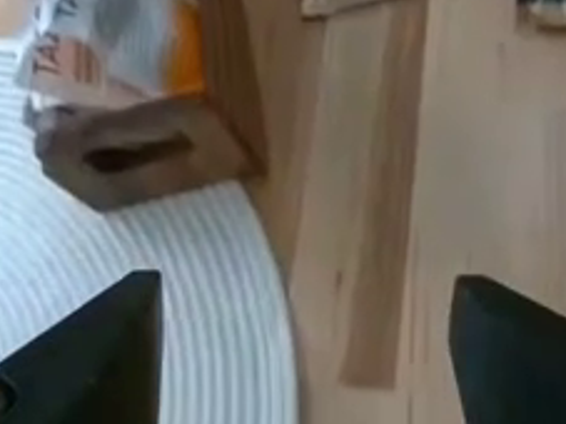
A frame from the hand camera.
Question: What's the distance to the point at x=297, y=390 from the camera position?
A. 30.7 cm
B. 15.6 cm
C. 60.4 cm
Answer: A.

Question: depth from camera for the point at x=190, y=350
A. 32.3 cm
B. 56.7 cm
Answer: A.

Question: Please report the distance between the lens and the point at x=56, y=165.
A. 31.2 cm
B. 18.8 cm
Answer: A.

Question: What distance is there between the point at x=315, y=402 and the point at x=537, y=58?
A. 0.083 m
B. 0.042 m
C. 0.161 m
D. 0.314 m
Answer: C.

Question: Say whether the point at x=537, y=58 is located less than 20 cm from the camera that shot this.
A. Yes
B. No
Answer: B.

